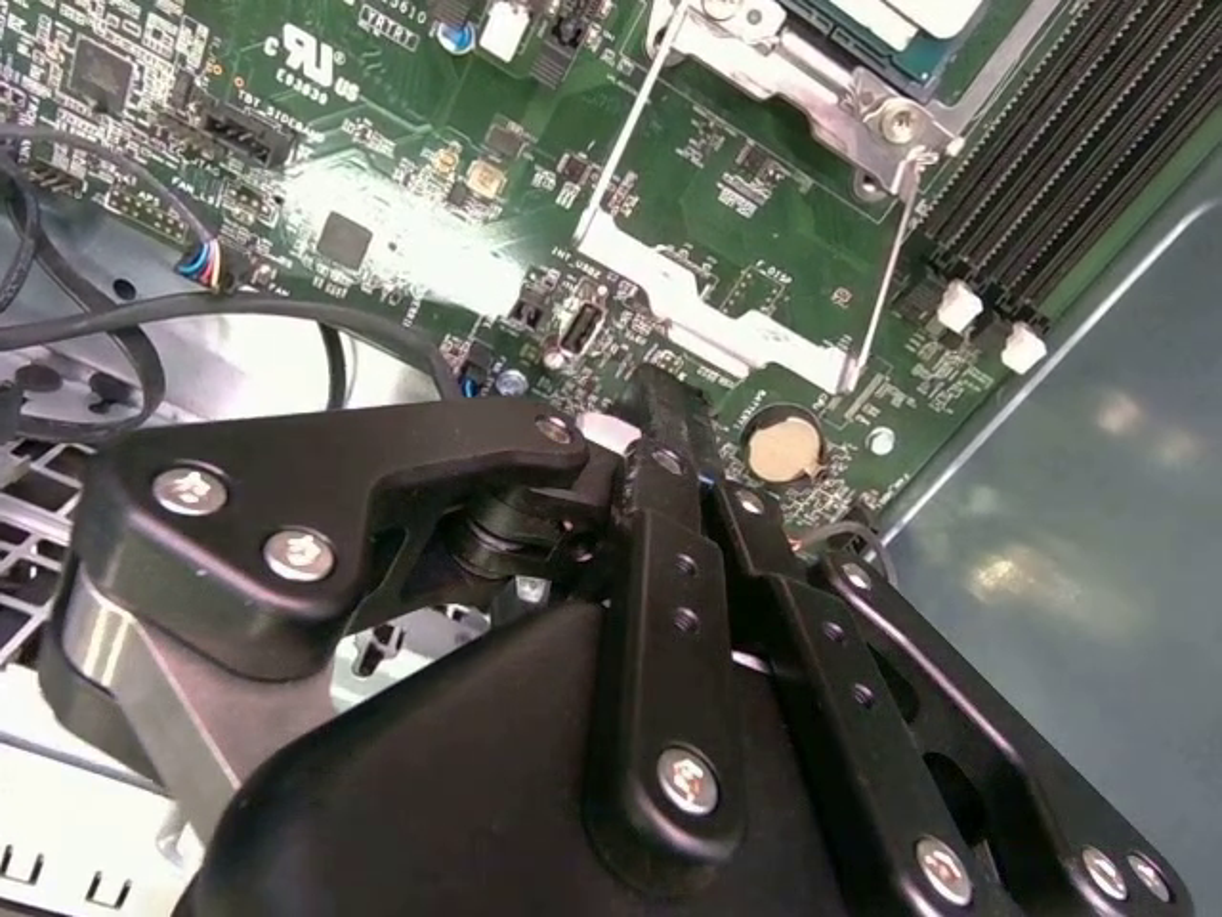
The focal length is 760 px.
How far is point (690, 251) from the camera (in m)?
0.184
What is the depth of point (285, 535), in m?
0.070
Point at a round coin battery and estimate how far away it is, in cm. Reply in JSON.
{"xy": [779, 446], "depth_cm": 20.4}
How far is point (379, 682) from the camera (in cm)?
13.9
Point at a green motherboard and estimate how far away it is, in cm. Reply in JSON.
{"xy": [384, 113], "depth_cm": 16.8}
